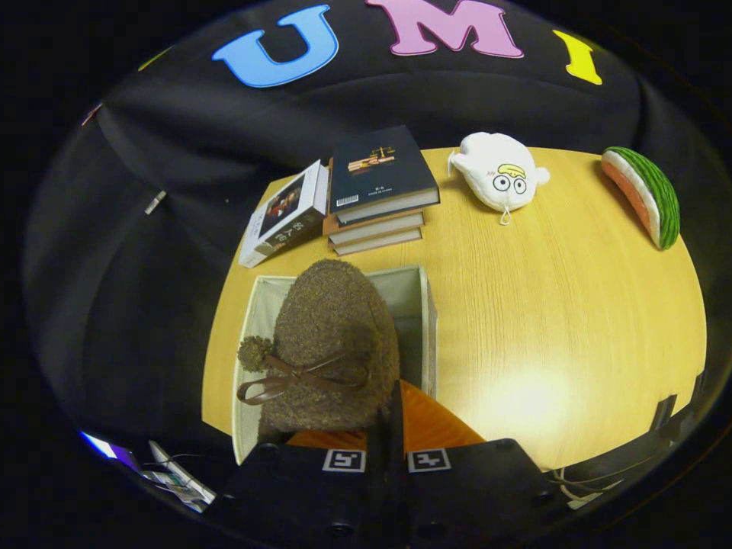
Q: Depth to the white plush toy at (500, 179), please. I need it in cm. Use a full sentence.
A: The camera sees the white plush toy at (500, 179) at a depth of 35.0 cm.
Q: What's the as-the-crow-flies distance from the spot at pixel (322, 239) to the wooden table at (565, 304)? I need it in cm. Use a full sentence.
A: The spot at pixel (322, 239) and the wooden table at (565, 304) sit about 48.1 cm from each other.
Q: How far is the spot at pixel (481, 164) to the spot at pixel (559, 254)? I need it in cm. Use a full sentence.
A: Between the spot at pixel (481, 164) and the spot at pixel (559, 254), the distance is 22.5 cm.
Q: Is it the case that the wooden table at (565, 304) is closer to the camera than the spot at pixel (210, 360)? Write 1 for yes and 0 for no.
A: 1
